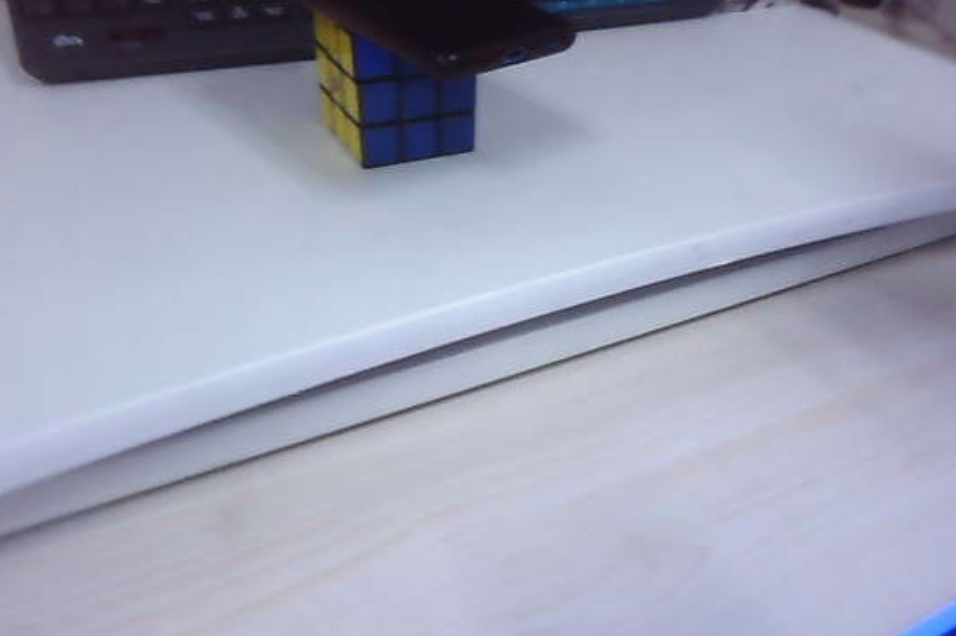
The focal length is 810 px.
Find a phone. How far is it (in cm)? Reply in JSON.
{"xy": [456, 33], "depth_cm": 32.0}
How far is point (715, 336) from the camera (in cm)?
38.8
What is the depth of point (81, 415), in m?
0.24
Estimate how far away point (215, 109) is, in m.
0.41
